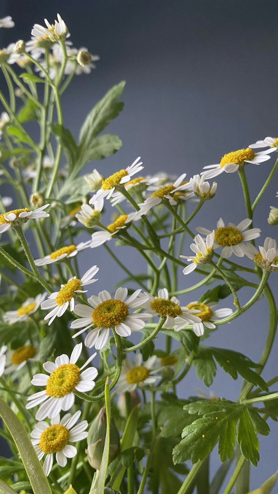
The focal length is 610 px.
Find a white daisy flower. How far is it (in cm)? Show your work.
Location: (109, 316)
Opposite edges: (71, 327), (146, 298)
Size in the image = √((146 - 71)² + (327 - 298)²) = 80 px
Actual size ≈ 2.1 cm
Depth = focal length · actual size / size in the image = 610 · 2.1 / 80 = 16.0 cm
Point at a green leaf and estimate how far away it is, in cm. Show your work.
Location: (217, 430)
Opposite edges: (182, 437), (263, 427)
Size in the image = √((263 - 182)² + (437 - 427)²) = 82 px
Actual size ≈ 2.1 cm
Depth = focal length · actual size / size in the image = 610 · 2.1 / 82 = 15.6 cm
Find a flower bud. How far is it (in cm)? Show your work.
Location: (100, 440)
Opposite edges: (98, 469), (105, 408)
Size in the image = √((105 - 98)² + (469 - 408)²) = 61 px
Actual size ≈ 1.7 cm
Depth = focal length · actual size / size in the image = 610 · 1.7 / 61 = 17.0 cm
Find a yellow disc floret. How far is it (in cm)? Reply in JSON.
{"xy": [109, 313], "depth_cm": 15.9}
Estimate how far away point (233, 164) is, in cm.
17.0
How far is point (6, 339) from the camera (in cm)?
21.5
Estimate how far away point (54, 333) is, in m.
0.207
